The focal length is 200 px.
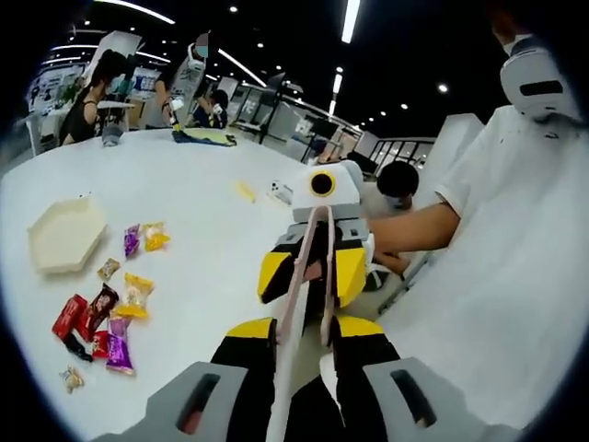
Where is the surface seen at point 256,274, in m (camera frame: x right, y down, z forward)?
(-0.085, 0.095, 0.367)

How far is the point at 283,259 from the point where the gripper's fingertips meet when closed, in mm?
32

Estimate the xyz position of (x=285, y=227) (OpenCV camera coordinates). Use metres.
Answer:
(-0.042, 0.005, 0.578)

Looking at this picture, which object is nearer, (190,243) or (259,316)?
(259,316)

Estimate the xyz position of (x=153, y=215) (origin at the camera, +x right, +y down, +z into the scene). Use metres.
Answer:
(-0.334, -0.026, 0.352)

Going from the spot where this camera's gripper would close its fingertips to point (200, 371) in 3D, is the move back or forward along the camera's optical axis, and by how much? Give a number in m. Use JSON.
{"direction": "back", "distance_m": 0.077}

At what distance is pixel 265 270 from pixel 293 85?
634.8 centimetres

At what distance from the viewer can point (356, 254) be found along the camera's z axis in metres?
0.128

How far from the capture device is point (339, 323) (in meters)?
0.093

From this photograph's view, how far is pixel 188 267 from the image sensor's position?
0.298 meters

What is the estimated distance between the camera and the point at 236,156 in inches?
41.21

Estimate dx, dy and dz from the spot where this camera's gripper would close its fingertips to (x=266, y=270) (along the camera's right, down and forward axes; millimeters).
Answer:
(-20, -20, 6)

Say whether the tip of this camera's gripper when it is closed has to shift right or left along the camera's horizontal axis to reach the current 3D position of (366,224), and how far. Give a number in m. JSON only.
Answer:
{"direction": "right", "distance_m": 0.071}

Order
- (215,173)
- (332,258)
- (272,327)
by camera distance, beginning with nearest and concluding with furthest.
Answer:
(272,327)
(332,258)
(215,173)

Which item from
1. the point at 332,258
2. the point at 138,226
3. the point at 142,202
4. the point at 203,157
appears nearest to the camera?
the point at 332,258

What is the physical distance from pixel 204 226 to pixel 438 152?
3045 mm

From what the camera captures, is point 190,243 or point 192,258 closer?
point 192,258

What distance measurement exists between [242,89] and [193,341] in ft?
20.976

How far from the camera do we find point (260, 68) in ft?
13.760

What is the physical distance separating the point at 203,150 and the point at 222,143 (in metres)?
0.266

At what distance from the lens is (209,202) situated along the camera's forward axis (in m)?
0.507

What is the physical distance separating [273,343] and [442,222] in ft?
1.167

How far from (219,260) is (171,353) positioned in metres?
0.209

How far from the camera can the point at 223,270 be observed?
0.336 m

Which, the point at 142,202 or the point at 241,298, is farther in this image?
the point at 142,202

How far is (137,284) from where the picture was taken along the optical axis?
0.667 ft

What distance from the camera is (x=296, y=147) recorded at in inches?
188.54
